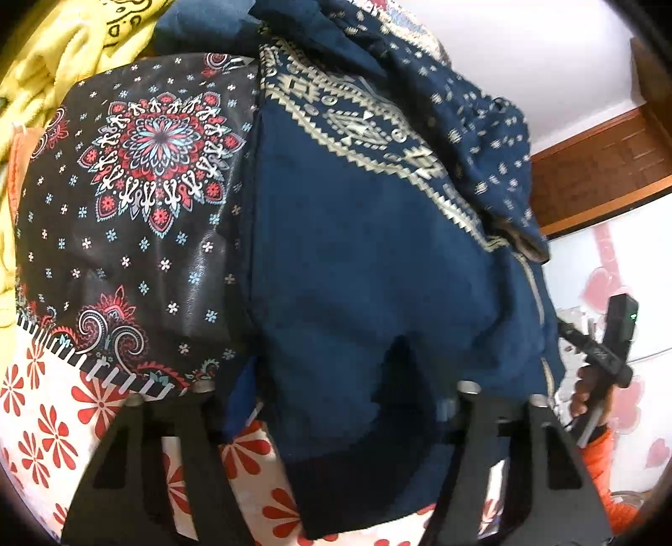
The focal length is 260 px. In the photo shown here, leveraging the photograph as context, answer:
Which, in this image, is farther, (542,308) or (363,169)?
(542,308)

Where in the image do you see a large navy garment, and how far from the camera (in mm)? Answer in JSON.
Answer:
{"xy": [356, 259], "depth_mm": 120}

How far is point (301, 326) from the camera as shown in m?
0.10

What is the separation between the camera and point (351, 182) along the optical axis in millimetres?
134

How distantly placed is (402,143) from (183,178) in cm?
14.7

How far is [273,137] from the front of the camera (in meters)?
0.13

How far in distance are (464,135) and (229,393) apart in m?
0.25

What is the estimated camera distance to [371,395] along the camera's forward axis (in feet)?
0.34

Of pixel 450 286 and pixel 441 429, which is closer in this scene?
pixel 441 429

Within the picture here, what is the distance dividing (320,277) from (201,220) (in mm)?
74

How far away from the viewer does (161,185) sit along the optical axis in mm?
110

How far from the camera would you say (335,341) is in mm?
106

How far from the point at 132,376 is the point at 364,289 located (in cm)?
12.4

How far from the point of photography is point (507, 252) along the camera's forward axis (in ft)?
0.57

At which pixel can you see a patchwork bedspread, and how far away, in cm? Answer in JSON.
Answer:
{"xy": [134, 235], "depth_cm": 10.0}

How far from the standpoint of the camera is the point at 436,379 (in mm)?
76

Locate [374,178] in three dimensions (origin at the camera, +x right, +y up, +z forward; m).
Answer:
(0.021, 0.053, 0.139)

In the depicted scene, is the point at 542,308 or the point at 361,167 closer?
the point at 361,167

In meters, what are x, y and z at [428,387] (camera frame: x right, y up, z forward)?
(0.029, -0.038, 0.074)

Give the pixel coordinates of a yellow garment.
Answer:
(54,53)
